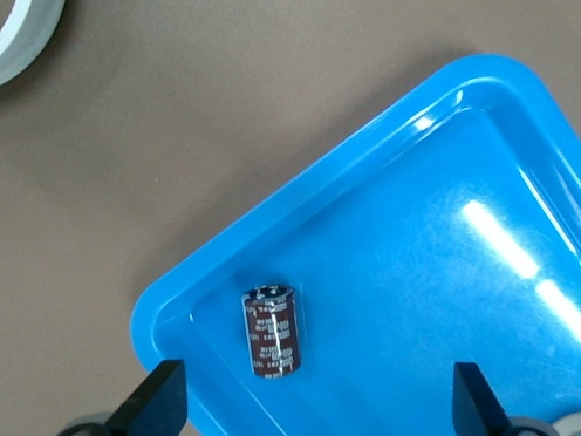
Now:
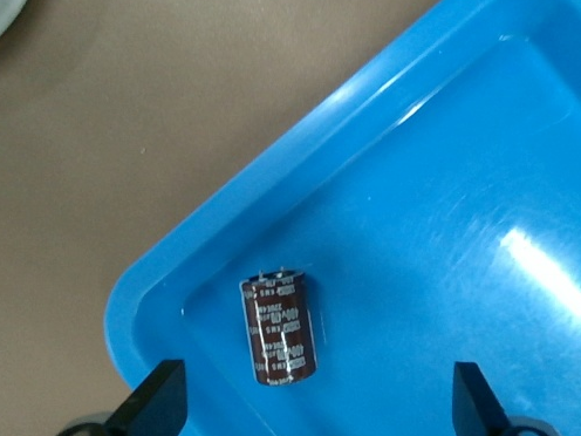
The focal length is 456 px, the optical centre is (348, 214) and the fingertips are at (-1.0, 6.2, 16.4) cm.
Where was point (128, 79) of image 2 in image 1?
[143, 115]
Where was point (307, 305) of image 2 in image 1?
[294, 315]
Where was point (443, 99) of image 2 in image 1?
[416, 152]
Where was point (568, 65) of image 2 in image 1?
[513, 136]
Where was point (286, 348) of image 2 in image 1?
[279, 352]
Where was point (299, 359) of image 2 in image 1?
[288, 358]
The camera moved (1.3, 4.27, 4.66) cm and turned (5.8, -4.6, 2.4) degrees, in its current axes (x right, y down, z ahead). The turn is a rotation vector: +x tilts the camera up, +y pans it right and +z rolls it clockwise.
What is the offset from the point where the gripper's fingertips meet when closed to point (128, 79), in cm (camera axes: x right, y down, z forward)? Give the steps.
Match in image 1: (143, 115)
Lens distortion: small
Corrected for the turn = (143, 115) rotated by (-5.8, 4.6, -2.4) degrees = (186, 172)
Disparity in y = 172 - 79 = 93 px
Pixels from centre = 172 - 214 = -42 px
Depth = (focal length · move down - pixels from centre · move ahead) / disparity = (456 · 4.27 - (-42) · 4.66) / 93 = (1947.12 - (-195.72)) / 93 = 2142.84 / 93 = 23.0 cm
Right of the camera ≈ -11.3 cm
Down from the camera ≈ -6.9 cm
Offset = (right, down, depth) - fingertips = (-11.3, -6.9, 23.0) - (-1.0, 6.2, 16.4) = (-10.3, -13.1, 6.6) cm
Between the fingers? no
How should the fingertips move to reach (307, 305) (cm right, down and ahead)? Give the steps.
Match in image 1: (294, 315)
Lens distortion: small
Corrected for the turn = (294, 315) rotated by (-5.8, 4.6, -2.4) degrees = (335, 365)
Disparity in y = 365 - 305 = 60 px
Pixels from centre = 365 - 214 = 151 px
Depth = (focal length · move down - pixels from centre · move ahead) / disparity = (456 · 4.27 - 151 · 4.66) / 60 = (1947.12 - 703.66) / 60 = 1243.46 / 60 = 20.7 cm
Right of the camera = (x - centre x) · depth / focal length = (307 - 348) · 20.7 / 456 = -1.9 cm
Down from the camera = (y - centre y) · depth / focal length = (305 - 214) · 20.7 / 456 = 4.1 cm
Offset = (right, down, depth) - fingertips = (-1.9, 4.1, 20.7) - (-1.0, 6.2, 16.4) = (-0.9, -2.1, 4.3) cm
Between the fingers? no
